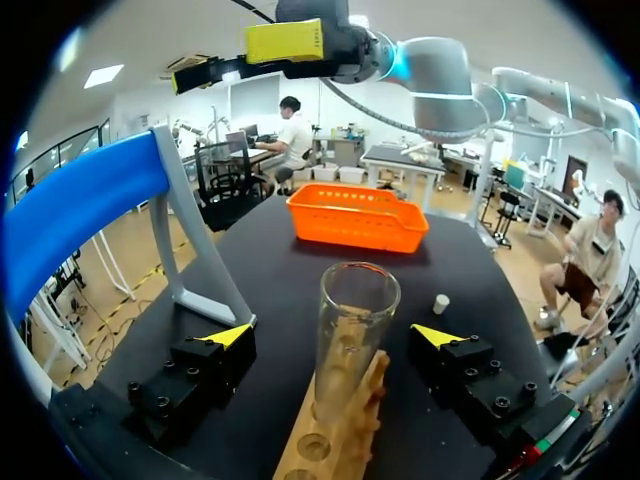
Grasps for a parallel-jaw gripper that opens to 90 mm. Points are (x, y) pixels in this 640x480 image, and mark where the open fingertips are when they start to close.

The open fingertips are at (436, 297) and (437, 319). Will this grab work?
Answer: Yes

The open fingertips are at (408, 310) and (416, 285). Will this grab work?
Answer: No

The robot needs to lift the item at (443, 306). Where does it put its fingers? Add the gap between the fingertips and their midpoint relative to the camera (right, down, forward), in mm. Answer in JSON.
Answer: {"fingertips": [[427, 302], [449, 314]], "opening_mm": 43, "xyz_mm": [172, 93, 297]}

